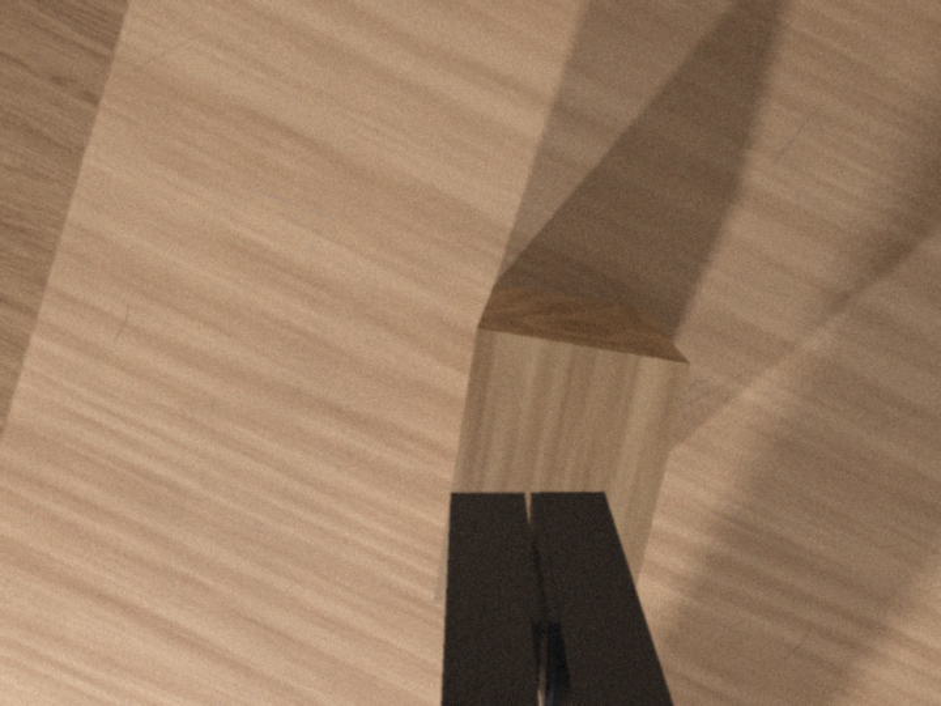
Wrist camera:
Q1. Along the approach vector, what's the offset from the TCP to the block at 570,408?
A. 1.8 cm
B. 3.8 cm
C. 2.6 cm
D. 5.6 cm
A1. B

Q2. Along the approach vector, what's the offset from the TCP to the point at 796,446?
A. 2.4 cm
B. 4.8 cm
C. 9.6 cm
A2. C

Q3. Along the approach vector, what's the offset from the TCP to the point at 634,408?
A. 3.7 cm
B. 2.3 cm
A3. A

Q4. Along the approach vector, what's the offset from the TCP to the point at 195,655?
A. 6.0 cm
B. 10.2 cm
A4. B

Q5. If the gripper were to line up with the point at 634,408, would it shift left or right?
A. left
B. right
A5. B

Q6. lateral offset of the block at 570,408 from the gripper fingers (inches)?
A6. right by 0.5 in

